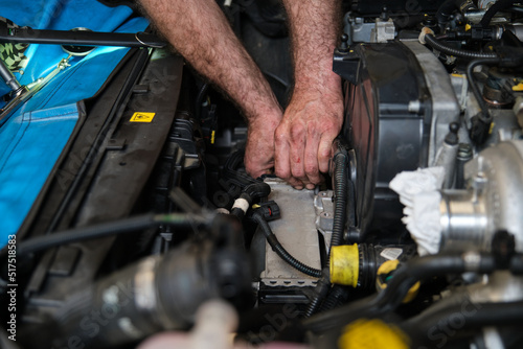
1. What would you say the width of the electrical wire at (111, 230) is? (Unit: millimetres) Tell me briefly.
To grasp the electrical wire at (111, 230), the gripper must open about 14mm.
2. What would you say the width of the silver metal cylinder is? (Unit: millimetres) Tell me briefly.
To grasp the silver metal cylinder, the gripper must open about 67mm.
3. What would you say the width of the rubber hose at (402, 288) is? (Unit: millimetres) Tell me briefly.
To grasp the rubber hose at (402, 288), the gripper must open about 27mm.
